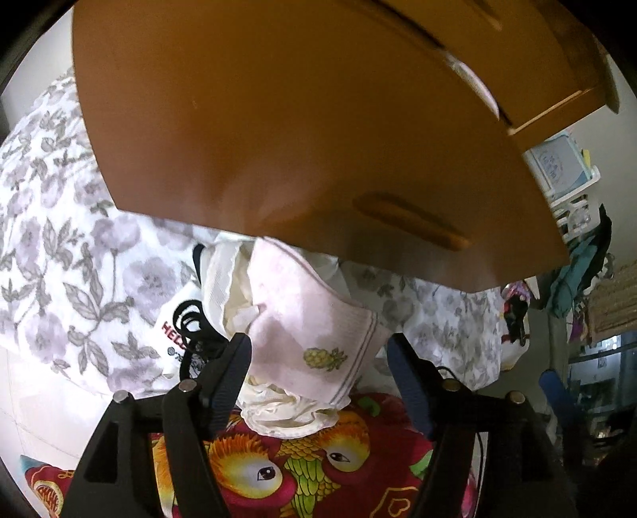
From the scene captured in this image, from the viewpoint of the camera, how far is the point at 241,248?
154 millimetres

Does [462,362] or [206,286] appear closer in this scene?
[206,286]

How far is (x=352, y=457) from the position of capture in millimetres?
133

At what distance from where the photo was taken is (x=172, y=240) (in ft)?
0.783

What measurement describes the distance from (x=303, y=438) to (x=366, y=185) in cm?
17.1

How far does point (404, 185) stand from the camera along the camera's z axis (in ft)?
0.332

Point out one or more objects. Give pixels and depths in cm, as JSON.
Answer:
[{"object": "pink underwear", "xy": [311, 319], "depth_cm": 14.3}, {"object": "cream garment", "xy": [287, 414], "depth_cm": 15.2}]

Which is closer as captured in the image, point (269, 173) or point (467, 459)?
point (467, 459)

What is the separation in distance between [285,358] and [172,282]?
165mm

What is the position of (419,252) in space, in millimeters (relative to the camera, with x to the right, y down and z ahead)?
(75, -15, 168)

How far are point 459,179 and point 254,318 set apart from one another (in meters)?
0.134

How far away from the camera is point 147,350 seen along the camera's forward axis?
19.9 cm

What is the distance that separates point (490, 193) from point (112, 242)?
1.101 feet

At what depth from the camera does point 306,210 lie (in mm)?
126

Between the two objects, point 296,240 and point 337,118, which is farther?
point 296,240

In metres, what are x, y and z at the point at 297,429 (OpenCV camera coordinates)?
(-0.014, 0.113, 0.151)

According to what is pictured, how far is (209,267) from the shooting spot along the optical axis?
0.500ft

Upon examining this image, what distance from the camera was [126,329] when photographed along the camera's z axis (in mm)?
192
